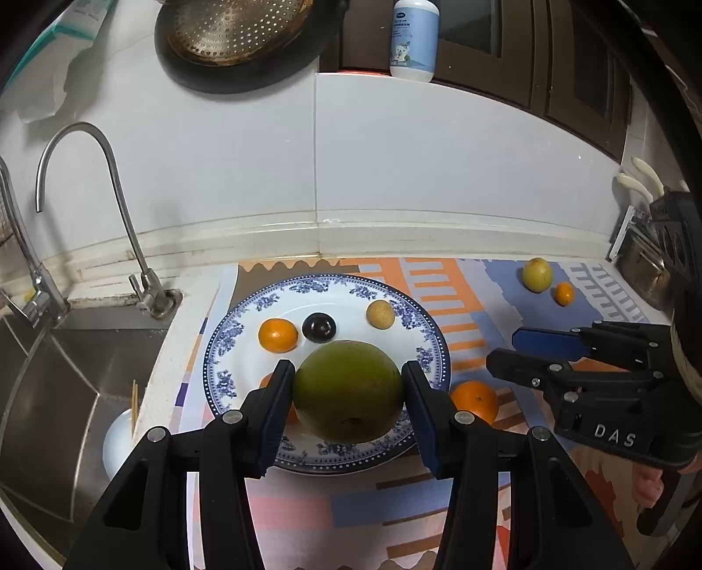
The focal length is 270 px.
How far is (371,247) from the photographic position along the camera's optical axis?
0.38m

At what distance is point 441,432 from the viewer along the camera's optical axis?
7.2 cm

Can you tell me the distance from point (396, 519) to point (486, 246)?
0.40 meters

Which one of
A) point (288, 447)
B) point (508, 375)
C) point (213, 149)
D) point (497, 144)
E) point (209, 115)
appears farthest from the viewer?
point (497, 144)

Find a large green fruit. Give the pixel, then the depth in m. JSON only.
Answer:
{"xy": [349, 395], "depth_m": 0.099}

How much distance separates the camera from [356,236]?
0.36 metres

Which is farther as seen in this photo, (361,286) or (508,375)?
(361,286)

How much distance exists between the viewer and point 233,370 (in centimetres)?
21.4

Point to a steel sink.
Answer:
(66, 373)

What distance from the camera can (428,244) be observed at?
0.38 meters

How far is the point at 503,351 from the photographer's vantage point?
13.6 centimetres

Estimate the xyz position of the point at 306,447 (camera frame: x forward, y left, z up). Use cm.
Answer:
(16.6, 2.9, -10.4)

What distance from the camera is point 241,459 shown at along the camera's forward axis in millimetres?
63

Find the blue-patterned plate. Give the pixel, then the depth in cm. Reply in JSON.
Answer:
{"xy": [220, 351], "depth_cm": 22.5}

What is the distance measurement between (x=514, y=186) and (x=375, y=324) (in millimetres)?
326

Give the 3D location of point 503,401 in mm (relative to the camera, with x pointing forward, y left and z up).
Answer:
(201, -140, -93)

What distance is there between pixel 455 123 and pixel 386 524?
1.391 ft

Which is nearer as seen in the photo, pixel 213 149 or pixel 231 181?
pixel 213 149

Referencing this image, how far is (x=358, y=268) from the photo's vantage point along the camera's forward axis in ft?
1.13

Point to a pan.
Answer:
(237, 44)

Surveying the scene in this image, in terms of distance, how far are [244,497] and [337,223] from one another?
34.4 centimetres
